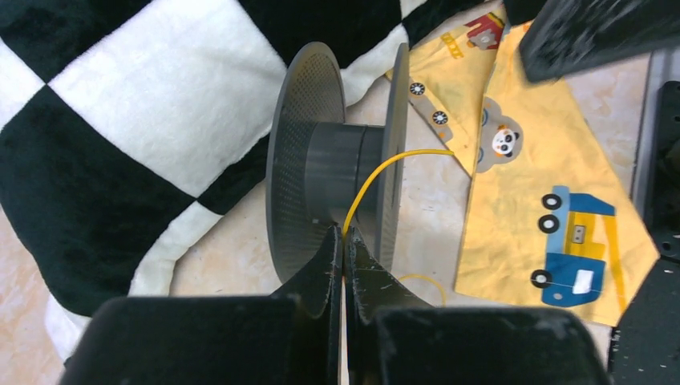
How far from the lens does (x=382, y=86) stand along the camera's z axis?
0.437 metres

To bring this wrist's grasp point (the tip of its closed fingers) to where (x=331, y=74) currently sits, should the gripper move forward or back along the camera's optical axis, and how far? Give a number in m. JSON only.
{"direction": "forward", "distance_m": 0.130}

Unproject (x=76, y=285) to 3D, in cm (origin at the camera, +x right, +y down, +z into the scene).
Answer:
(-23.3, 8.0, 29.6)

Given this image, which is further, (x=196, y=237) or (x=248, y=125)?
(x=196, y=237)

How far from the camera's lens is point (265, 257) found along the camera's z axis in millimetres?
374

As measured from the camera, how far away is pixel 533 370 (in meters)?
0.031

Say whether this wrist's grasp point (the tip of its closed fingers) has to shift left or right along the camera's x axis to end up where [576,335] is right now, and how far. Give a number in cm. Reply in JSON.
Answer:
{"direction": "right", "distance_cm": 2.2}

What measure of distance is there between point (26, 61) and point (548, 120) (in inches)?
18.83

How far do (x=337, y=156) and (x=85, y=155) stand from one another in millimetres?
201

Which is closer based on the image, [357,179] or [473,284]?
[357,179]

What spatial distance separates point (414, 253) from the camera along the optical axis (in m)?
0.352

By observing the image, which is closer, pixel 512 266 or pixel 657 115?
pixel 512 266

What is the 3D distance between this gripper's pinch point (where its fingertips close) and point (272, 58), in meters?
0.218

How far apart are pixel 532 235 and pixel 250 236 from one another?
291 millimetres

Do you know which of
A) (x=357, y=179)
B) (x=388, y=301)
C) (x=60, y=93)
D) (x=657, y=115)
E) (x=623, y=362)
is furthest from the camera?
(x=657, y=115)

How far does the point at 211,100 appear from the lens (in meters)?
0.294

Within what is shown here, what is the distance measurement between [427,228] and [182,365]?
0.345 m

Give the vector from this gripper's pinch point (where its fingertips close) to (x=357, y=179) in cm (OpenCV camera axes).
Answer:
(0.8, -2.8, 8.7)

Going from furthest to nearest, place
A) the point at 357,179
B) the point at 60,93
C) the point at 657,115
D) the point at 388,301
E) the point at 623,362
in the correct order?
the point at 657,115, the point at 623,362, the point at 60,93, the point at 357,179, the point at 388,301

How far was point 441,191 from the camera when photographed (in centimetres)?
37.3

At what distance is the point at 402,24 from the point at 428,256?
25.7 cm

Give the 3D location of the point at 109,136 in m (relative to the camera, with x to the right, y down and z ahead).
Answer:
(-0.186, -0.044, 0.271)

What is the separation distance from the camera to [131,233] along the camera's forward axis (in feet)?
1.010

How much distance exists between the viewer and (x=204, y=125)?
0.983ft

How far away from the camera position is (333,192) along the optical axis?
0.805 ft

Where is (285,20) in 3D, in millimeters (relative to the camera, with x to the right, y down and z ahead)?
(-52, -149, 299)

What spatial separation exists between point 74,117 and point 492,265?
1.245 ft
